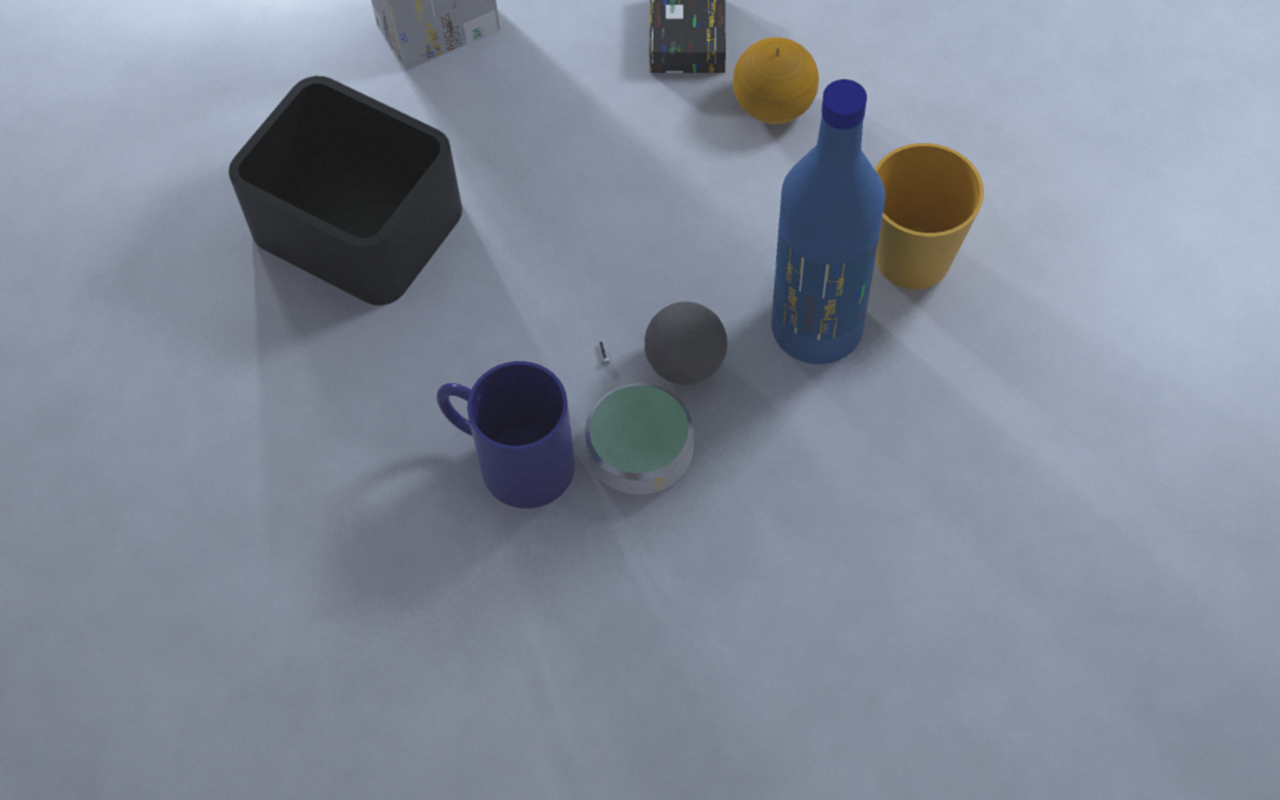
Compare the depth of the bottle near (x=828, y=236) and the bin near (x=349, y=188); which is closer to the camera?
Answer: the bottle
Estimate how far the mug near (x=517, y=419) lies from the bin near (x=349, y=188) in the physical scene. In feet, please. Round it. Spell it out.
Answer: one foot
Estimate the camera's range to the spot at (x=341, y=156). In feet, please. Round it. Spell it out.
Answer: five feet
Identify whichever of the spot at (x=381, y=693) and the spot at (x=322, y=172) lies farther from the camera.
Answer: the spot at (x=322, y=172)
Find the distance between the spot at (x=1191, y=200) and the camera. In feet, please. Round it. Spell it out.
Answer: five feet
